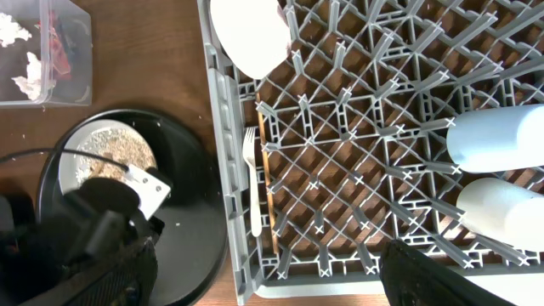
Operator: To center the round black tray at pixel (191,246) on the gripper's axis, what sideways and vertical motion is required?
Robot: Left by 0.131 metres and down by 0.258 metres
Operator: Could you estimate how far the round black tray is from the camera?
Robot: 0.454 metres
